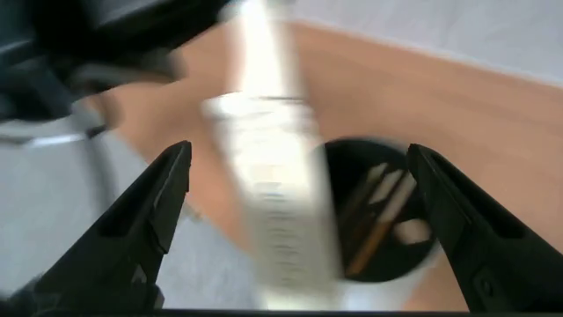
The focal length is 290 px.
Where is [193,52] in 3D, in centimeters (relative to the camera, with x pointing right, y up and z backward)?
(-27.6, 33.8, -92.2)

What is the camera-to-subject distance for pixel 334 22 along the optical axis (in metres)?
0.760

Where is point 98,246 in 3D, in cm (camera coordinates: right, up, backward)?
(-4.6, -2.3, -7.3)

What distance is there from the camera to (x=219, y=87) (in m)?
0.764

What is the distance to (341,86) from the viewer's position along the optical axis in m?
0.664

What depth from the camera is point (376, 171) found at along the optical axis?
10.79 inches

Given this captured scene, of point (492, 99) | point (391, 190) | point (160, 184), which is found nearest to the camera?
point (160, 184)

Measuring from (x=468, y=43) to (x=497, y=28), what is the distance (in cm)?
5.5

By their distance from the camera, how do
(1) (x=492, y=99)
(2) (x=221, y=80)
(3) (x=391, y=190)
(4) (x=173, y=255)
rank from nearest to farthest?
1. (3) (x=391, y=190)
2. (1) (x=492, y=99)
3. (2) (x=221, y=80)
4. (4) (x=173, y=255)

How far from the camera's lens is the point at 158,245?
91 mm

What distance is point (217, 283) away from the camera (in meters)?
1.289

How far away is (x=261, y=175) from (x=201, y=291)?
136.0cm

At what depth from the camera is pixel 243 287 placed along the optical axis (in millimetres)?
1241

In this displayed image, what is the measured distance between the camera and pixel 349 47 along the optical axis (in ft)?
2.495

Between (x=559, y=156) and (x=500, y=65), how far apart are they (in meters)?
0.213

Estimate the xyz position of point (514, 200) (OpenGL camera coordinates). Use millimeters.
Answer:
(350, -64, -423)

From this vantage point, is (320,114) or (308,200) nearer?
(308,200)

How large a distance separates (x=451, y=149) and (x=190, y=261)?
1.263 meters

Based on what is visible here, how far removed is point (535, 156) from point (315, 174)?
0.526 m

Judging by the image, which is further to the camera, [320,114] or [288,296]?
[320,114]

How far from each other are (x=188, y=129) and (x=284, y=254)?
2.031 ft

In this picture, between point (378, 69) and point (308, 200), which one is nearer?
point (308, 200)

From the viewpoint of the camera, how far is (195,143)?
0.647 m
